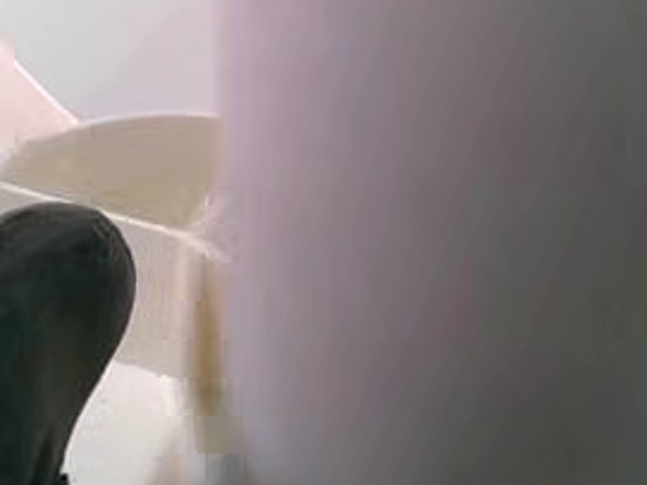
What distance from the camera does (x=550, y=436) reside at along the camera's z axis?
60mm

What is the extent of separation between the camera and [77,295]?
84 millimetres

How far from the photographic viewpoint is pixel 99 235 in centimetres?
9.3

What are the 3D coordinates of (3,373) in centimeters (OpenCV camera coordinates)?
(-2.3, 0.9, 7.1)

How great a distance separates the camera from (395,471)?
0.211 ft

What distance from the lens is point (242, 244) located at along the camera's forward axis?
0.205 ft

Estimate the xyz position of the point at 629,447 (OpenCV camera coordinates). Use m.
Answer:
(0.019, 0.013, 0.061)

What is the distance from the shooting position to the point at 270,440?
0.230 feet

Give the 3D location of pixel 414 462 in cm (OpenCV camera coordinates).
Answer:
(0.6, 1.4, 6.3)

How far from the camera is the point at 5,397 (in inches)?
2.76

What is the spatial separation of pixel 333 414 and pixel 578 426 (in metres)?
0.015

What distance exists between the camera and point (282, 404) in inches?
2.62

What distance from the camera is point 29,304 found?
0.253 feet
